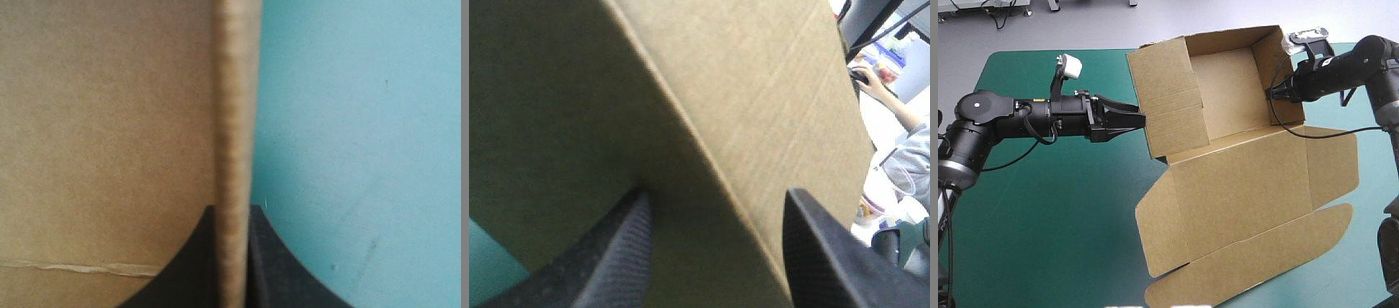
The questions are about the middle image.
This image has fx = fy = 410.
Moving forward 0.8 in along where it's aimed, does the hand stay short of the brown board at [703, 81]? Yes or no?
Answer:
no
